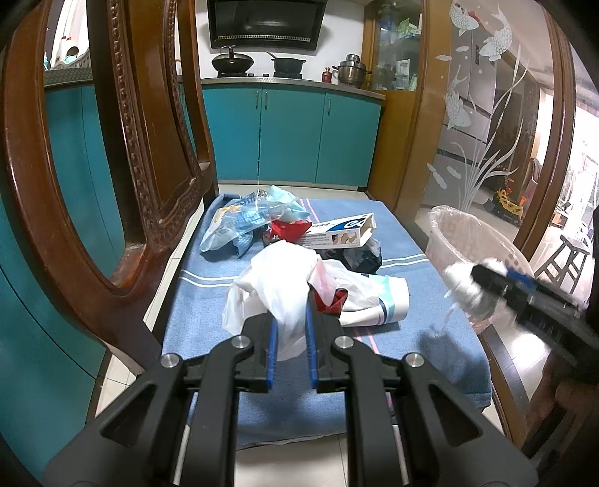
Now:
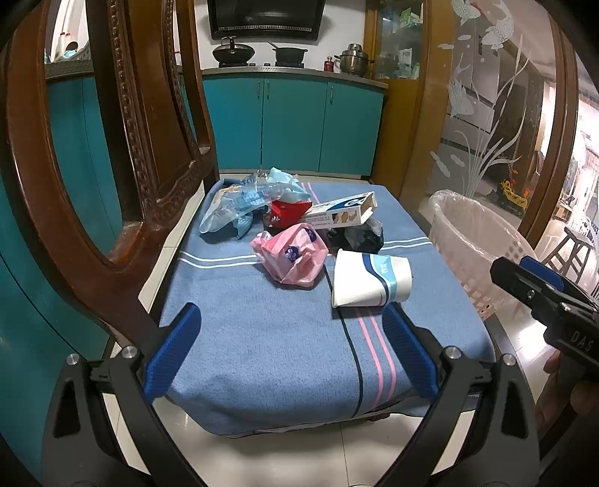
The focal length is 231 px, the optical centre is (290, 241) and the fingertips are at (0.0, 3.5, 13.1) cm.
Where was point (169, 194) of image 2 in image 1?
[170, 213]
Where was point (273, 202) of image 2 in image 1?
[273, 221]
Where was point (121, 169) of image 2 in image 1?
[122, 189]
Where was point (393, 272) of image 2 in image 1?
[390, 293]
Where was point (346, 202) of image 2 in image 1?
[345, 224]
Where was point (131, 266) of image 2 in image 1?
[135, 290]
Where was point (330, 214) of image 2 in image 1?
[330, 234]
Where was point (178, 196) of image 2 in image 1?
[179, 214]
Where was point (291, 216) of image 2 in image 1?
[290, 236]
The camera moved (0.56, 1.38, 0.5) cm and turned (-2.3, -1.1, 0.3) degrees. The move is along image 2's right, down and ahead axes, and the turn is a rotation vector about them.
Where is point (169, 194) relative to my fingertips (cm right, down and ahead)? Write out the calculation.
Same point in image 1: (170, 213)
Lens distortion: too large to triangulate
Depth by eye ≈ 24.5 cm
Right of the camera ≈ -14.5 cm
Down from the camera ≈ -5.6 cm
Offset = (right, down, depth) − fingertips = (-14.5, -5.6, 24.5) − (0.0, 3.5, 13.1) = (-14.5, -9.1, 11.4) cm
Between the fingers? no
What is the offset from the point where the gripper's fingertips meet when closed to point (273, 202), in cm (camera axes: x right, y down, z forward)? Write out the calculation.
Same point in image 1: (273, 221)
Lens distortion: small
Without the rotation = (273, 221) rotated by (2.3, 1.1, -0.3) degrees = (277, 212)
Parallax in y = 212 − 202 = 10 px
Pixels from centre = 212 − 241 = -29 px
Depth = (focal length × move down − pixels from centre × move ahead) ÷ parallax = (231 × 1.38 − (-29) × 0.5) ÷ 10 = (318.78 − (-14.5)) ÷ 10 = 333.28 ÷ 10 = 33.3 cm
Right of the camera = (x − centre x) × depth ÷ focal length = (273 − 290) × 33.3 ÷ 231 = -2.5 cm
Down from the camera = (y − centre y) × depth ÷ focal length = (202 − 241) × 33.3 ÷ 231 = -5.6 cm
Offset = (right, down, depth) − fingertips = (-2.5, -5.6, 33.3) − (0.0, 3.5, 13.1) = (-2.5, -9.1, 20.2) cm
Between the fingers? no
